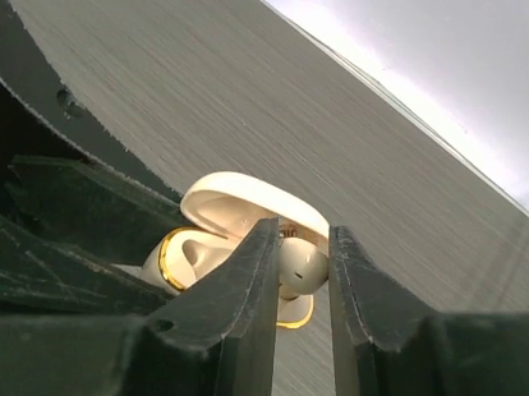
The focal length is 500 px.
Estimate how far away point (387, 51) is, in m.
0.74
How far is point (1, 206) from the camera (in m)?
0.15
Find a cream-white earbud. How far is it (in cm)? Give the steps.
Position in the image: (302, 263)
Edges: (303, 240), (303, 294)
Size in the image = 294 - 240 = 54 px
Actual size ≈ 1.7 cm
Distance from the camera = focal length · actual size / size in the image = 500 · 1.7 / 54 = 15.7 cm
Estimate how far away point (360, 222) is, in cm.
55.2
